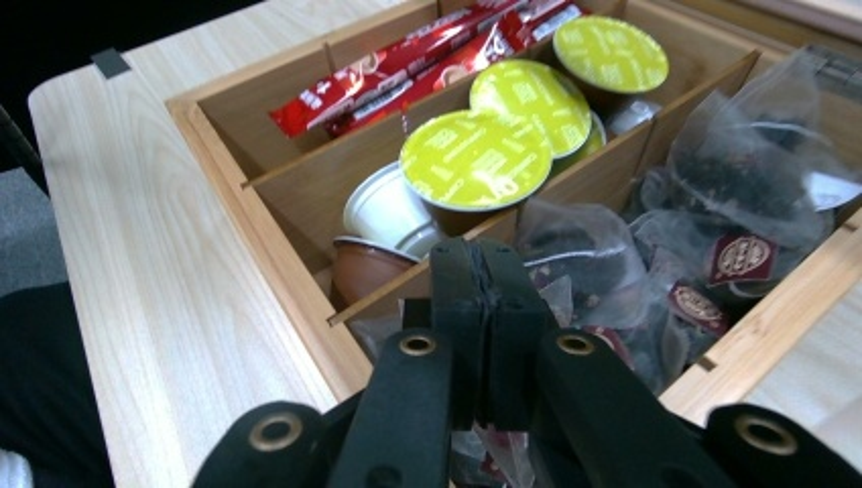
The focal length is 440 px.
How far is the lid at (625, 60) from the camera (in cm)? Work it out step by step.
Actual size ≈ 5.2 cm
Opposite edges: (560, 28), (664, 80)
Size in the image = √((664 − 560)² + (80 − 28)²) = 116 px
Depth = focal length × actual size ÷ size in the image = 440 × 5.2 ÷ 116 = 19.7 cm
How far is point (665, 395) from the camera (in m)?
0.107
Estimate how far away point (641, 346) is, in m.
0.132
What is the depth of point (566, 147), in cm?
18.0
